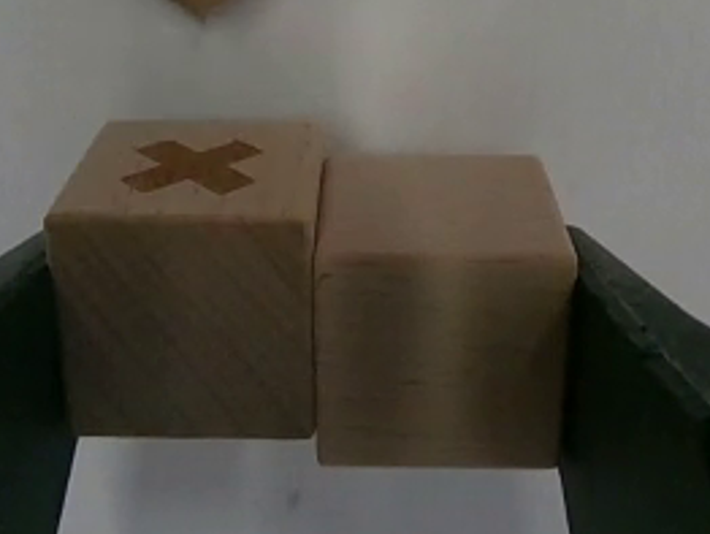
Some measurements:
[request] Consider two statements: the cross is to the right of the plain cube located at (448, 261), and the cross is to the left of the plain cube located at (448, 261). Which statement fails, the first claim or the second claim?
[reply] the first claim
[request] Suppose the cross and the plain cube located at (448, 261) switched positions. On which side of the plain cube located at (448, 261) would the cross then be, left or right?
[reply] right
